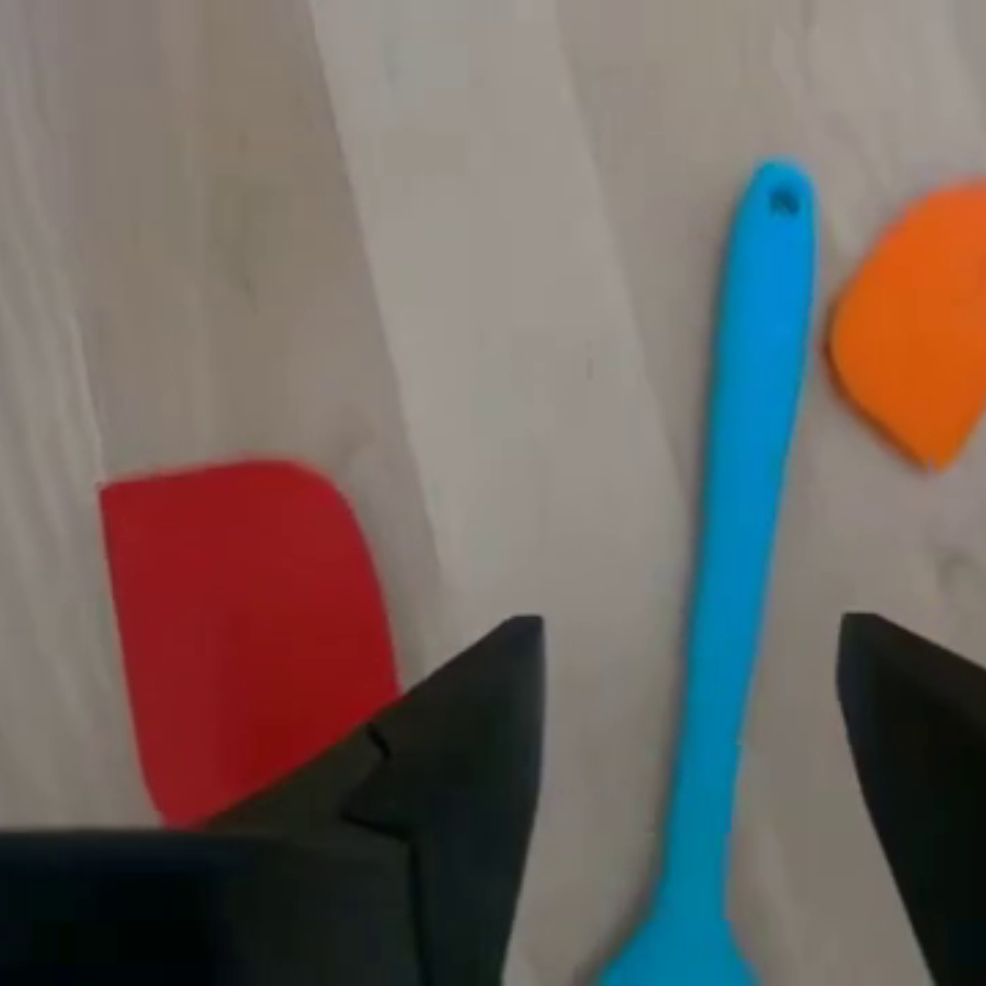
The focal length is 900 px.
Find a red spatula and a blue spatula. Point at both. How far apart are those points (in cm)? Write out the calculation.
Red spatula: at (250, 625), depth ~ 13.8 cm
Blue spatula: at (724, 549), depth ~ 15.9 cm
Difference across the image ~ 7.7 cm
Depth difference = 15.9 - 13.8 = 2.1 cm
Straight-line distance = sqrt(difference across the image**2 + depth difference**2) = sqrt(7.7**2 + 2.1**2) = 8.0 cm
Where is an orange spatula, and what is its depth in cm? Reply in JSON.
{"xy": [970, 275], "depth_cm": 18.6}
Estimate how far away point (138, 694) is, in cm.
13.2
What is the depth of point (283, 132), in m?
0.157
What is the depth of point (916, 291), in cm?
18.2
